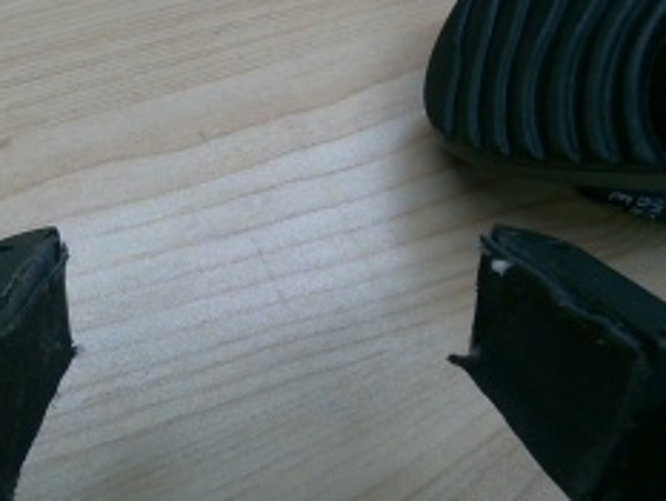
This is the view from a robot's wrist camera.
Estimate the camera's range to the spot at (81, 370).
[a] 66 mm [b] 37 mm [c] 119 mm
c
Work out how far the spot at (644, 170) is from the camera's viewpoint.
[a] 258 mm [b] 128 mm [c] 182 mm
b
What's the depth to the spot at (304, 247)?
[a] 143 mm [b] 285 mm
a
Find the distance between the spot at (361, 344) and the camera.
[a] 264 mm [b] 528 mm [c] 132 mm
c
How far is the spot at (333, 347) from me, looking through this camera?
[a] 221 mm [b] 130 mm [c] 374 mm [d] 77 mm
b
